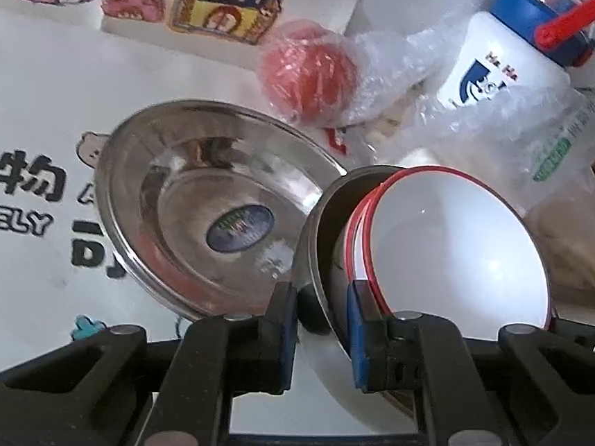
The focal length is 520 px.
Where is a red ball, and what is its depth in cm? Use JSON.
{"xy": [308, 72], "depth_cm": 37.5}
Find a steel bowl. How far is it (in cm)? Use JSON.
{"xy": [208, 194], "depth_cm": 30.1}
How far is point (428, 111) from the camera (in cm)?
39.6
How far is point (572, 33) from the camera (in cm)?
37.3
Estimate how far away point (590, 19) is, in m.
0.364
